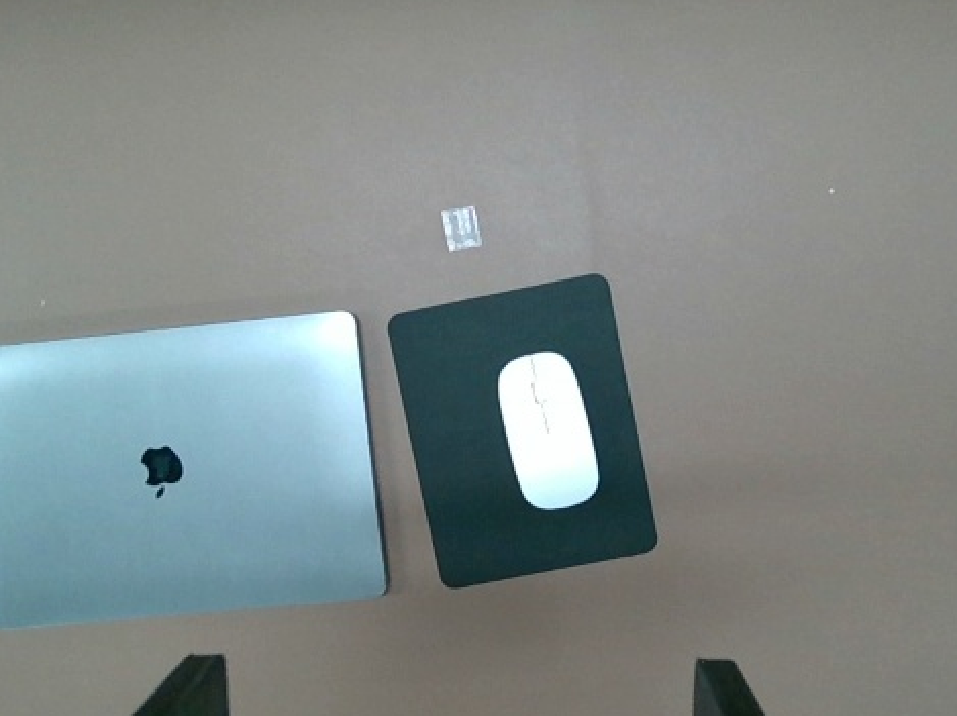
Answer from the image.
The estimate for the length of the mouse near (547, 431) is 4.5 in.
